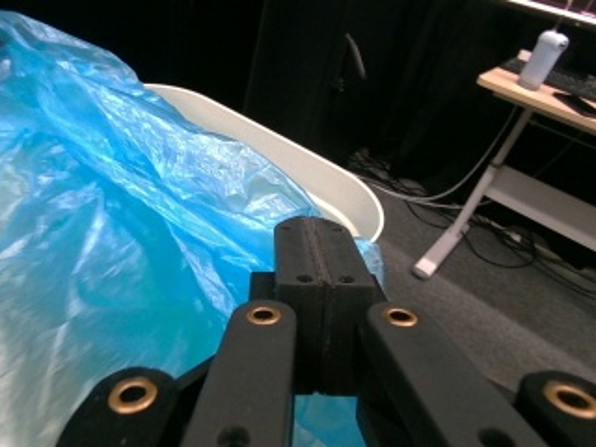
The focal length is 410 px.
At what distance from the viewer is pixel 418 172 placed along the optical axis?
81.31 inches

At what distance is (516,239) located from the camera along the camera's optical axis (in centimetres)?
189.4

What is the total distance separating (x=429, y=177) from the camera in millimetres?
2041

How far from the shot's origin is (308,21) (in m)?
1.32

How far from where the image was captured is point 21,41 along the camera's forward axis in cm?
17.1

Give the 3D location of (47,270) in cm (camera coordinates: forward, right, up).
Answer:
(14.4, -9.3, -1.8)

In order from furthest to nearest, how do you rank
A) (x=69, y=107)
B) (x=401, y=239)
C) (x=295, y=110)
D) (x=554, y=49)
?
(x=401, y=239)
(x=295, y=110)
(x=554, y=49)
(x=69, y=107)

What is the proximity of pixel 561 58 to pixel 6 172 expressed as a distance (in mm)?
1795

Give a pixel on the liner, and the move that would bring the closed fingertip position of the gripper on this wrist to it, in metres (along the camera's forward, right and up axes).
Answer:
[66, 243], offset (0.042, -0.094, -0.001)

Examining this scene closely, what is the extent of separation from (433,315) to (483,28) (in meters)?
1.14

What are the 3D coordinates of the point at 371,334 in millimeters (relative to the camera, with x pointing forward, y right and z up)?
(71, 13, -19)

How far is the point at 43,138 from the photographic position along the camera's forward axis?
16.9cm

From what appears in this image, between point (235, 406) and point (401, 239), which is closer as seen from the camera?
point (235, 406)

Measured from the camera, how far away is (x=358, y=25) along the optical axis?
4.564ft

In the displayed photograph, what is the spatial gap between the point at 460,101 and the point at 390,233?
0.66m

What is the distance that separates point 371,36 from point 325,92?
292 mm

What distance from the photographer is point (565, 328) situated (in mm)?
1518

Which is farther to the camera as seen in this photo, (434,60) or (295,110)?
(434,60)
